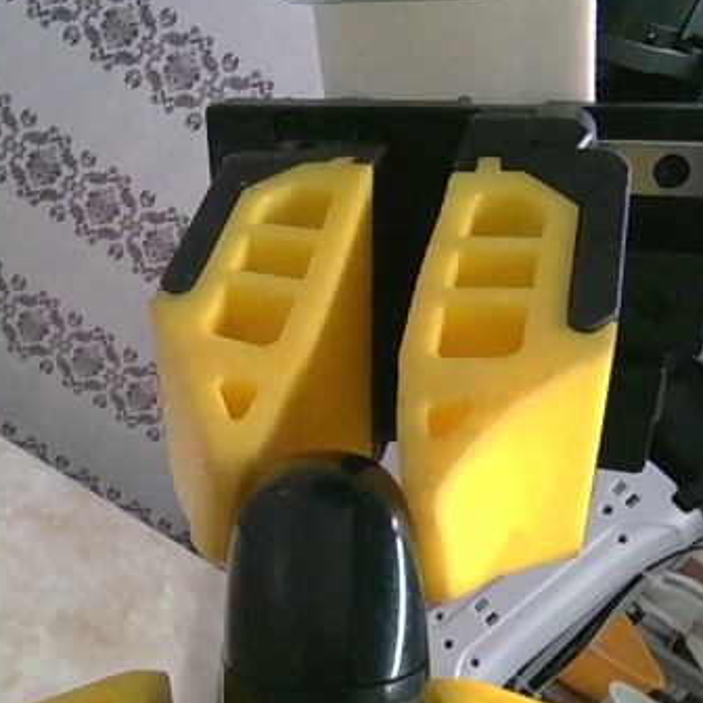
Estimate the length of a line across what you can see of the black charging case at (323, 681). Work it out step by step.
Actual size ~ 2.1 cm
Edges: (222, 681), (429, 681)
Size in the image = 429 - 222 = 207 px
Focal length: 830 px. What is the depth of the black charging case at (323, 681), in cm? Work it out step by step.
Distance = focal length * actual size / size in the image = 830 * 2.1 / 207 = 8.4 cm
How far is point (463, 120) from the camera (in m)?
0.144
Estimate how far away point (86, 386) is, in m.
0.785
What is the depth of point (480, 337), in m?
0.108
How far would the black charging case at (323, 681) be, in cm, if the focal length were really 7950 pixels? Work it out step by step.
Distance = focal length * actual size / size in the image = 7950 * 2.1 / 207 = 80.7 cm
